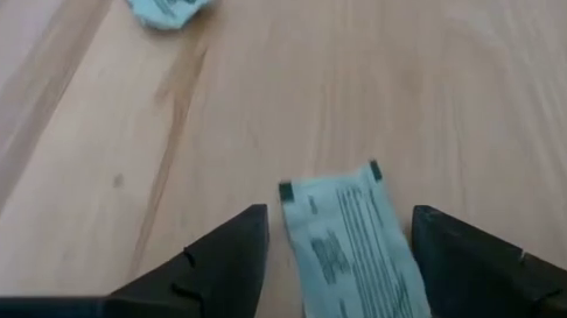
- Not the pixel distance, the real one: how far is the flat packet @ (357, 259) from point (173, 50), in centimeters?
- 10.3 cm.
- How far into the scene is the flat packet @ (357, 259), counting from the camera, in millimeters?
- 104 mm.
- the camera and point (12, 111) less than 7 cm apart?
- No.
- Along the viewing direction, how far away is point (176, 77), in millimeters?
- 140 mm.
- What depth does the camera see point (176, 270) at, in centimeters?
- 6.8 cm.
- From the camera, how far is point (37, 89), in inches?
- 5.5 in.
